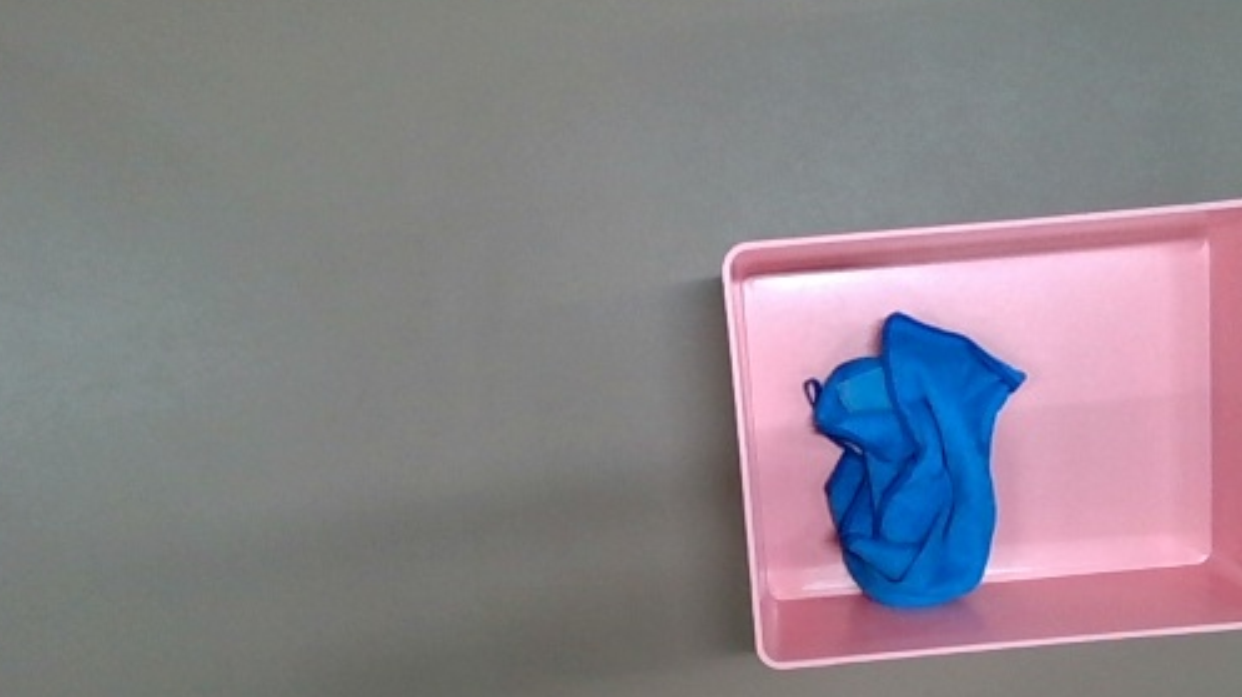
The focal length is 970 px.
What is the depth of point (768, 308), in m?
0.624
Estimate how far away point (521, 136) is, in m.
0.601
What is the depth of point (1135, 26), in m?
0.586
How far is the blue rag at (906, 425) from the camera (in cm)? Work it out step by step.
Actual size ≈ 17.8 cm
Edge pixels: (873, 599), (926, 327)
Size in the image = √((926 - 873)² + (599 - 327)²) = 277 px
Depth = focal length · actual size / size in the image = 970 · 17.8 / 277 = 62.3 cm
